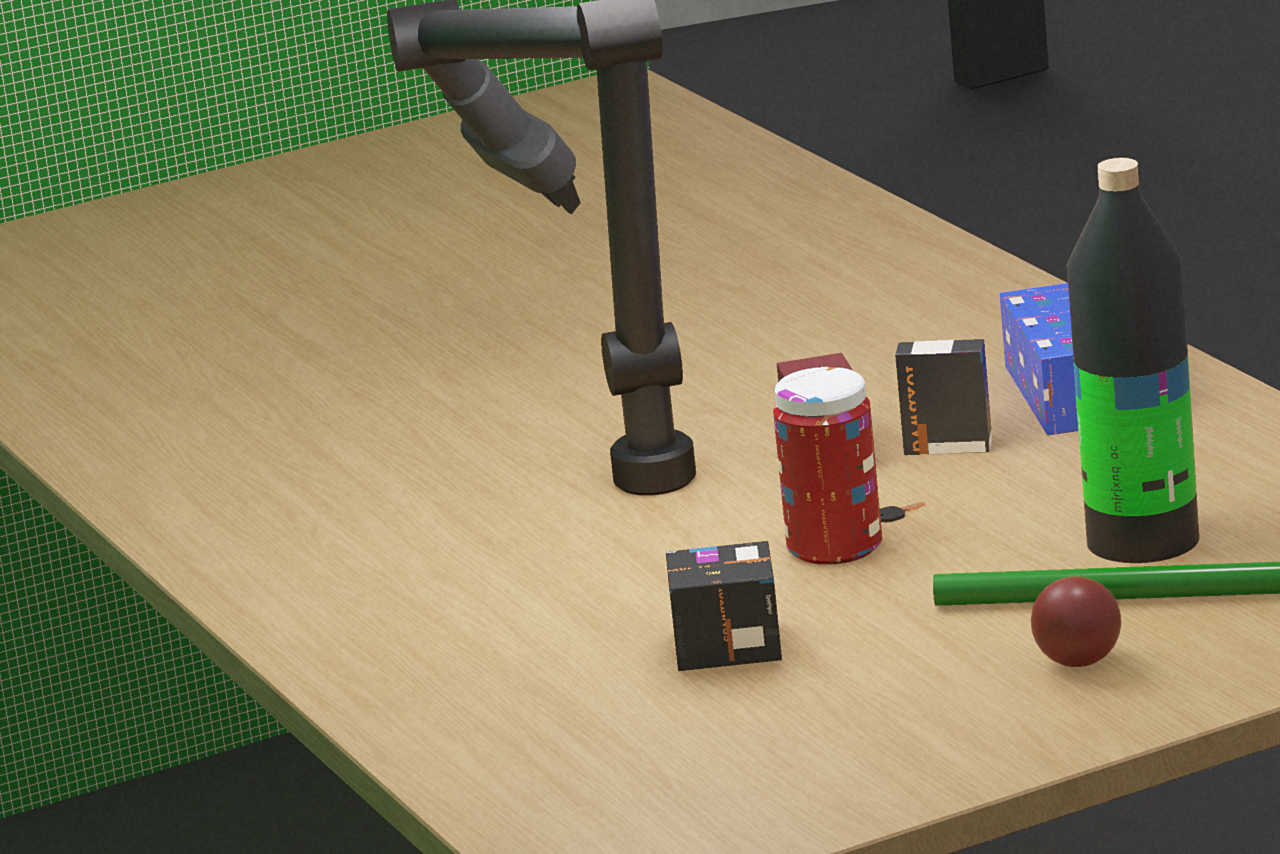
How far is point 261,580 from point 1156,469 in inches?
28.64

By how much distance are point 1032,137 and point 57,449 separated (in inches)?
107.26

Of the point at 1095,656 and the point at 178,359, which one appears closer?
the point at 1095,656

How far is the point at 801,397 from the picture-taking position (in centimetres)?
362.2

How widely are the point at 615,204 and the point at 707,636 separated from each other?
16.01 inches

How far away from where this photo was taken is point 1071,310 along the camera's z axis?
11.715 feet

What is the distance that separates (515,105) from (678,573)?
619 millimetres

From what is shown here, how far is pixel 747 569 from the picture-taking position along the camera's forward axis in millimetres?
3507

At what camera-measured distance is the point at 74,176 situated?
15.354 ft

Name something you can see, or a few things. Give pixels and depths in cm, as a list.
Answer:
- box [723, 605]: 349.4 cm
- key [897, 512]: 374.4 cm

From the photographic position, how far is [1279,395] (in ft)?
12.789

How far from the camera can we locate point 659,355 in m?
3.800

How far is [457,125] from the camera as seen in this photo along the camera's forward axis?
15.753ft

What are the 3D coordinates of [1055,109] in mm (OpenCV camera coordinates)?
(591, -452, 6648)

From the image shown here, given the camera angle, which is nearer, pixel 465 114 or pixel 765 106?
pixel 465 114

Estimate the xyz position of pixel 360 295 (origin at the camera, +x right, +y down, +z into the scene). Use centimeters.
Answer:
(-26.1, -12.3, 435.6)

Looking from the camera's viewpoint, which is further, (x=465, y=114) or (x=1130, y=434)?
(x=465, y=114)

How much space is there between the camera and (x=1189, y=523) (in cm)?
361.6
